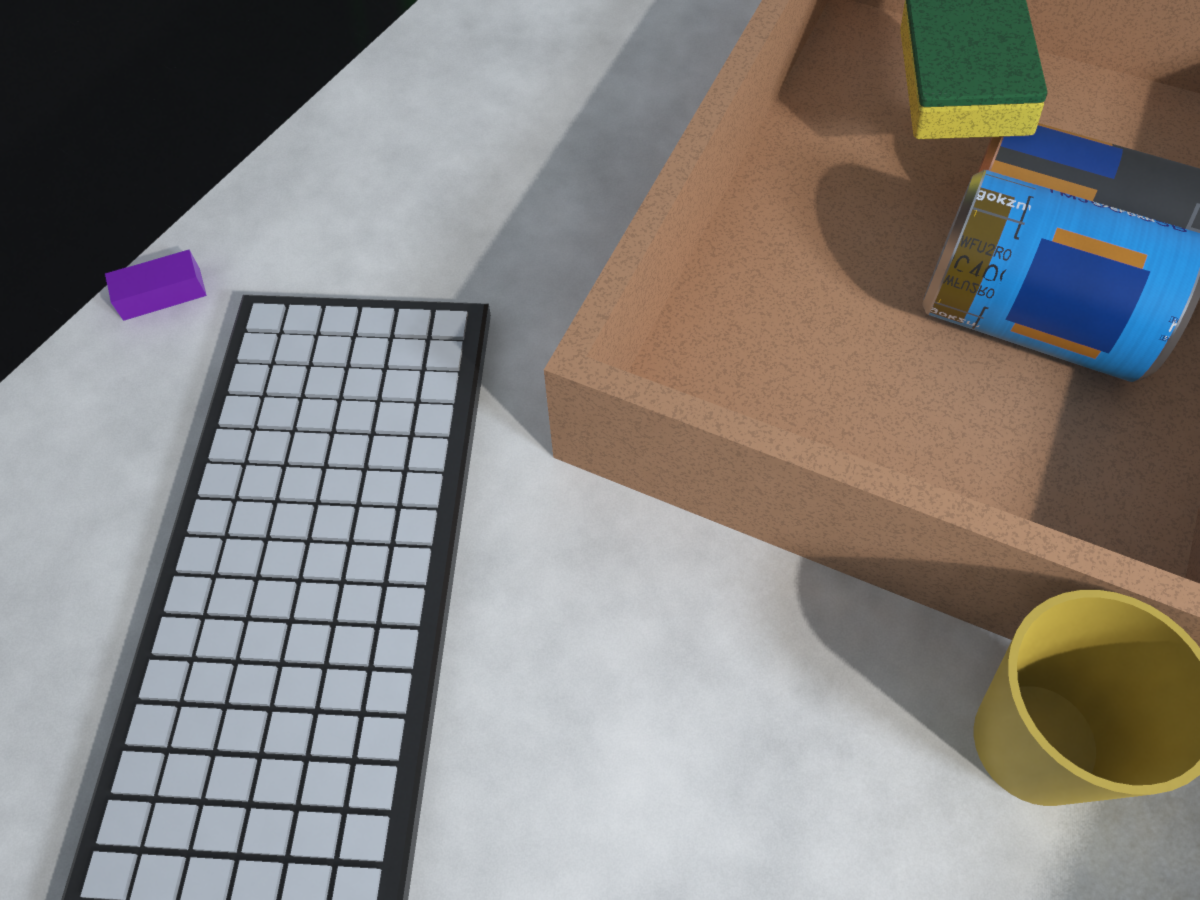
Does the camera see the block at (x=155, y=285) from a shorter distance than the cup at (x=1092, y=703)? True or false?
False.
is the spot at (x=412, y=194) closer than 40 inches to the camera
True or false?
True.
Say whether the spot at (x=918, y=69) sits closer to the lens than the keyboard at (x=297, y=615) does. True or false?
False.
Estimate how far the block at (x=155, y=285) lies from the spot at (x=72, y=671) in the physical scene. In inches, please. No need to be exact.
Close to 8 inches.
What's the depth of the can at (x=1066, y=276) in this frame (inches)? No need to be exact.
Depth: 18 inches.
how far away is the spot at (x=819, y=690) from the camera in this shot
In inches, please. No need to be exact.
The depth is 17 inches.
